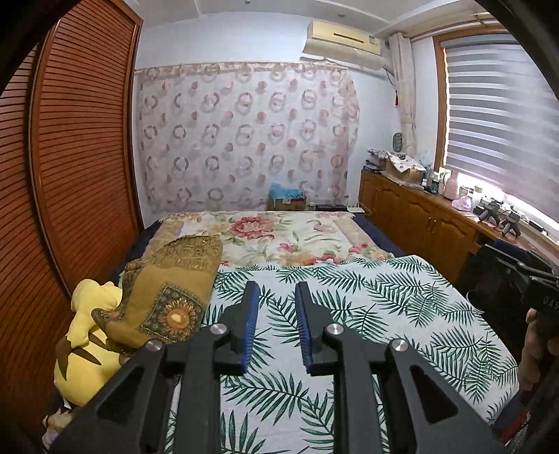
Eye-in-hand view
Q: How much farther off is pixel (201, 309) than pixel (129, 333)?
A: roughly 8 centimetres
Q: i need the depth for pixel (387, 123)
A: roughly 204 centimetres
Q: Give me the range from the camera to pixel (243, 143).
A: roughly 193 centimetres
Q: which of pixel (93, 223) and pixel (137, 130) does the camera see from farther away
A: pixel (137, 130)
